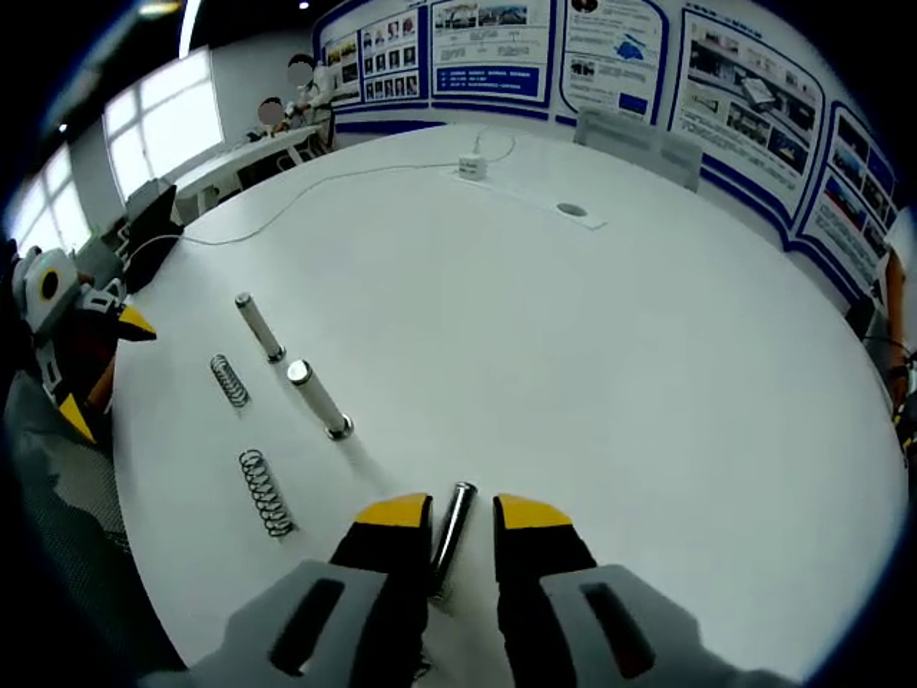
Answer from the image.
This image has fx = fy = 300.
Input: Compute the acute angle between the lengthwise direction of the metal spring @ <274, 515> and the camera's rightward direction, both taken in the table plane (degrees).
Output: 49
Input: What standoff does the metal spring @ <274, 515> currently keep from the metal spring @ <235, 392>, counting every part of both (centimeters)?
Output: 4
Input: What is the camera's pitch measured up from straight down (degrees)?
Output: 41
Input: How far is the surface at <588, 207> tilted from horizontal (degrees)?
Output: 0
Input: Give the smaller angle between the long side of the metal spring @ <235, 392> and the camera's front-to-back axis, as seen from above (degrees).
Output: 53
